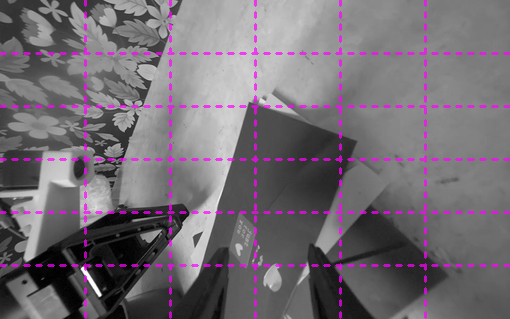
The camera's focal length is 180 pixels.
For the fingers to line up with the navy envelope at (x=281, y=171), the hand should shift 1.3 cm right.
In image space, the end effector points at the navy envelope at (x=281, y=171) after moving up.
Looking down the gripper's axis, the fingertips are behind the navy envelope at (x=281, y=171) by 4.6 cm.
